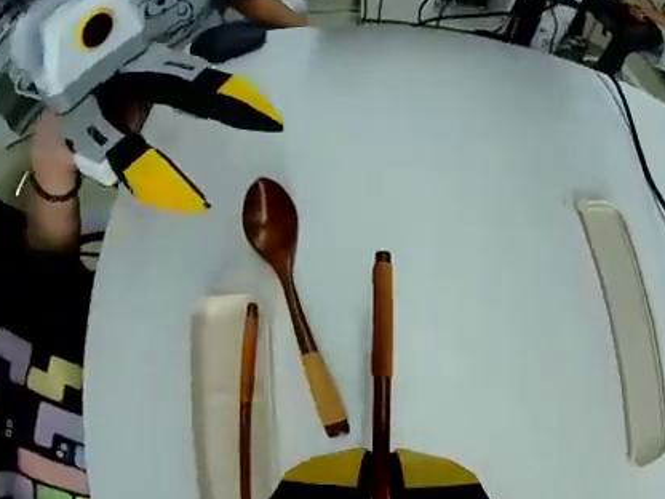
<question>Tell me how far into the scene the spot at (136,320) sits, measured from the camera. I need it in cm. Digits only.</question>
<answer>22.3</answer>
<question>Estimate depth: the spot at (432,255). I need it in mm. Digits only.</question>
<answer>228</answer>
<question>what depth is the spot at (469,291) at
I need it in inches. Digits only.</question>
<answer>8.5</answer>
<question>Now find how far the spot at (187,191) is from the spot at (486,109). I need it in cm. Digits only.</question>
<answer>27.9</answer>
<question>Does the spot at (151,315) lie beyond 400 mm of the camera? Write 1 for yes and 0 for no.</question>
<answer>0</answer>
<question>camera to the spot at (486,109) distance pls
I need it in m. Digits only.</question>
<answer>0.288</answer>
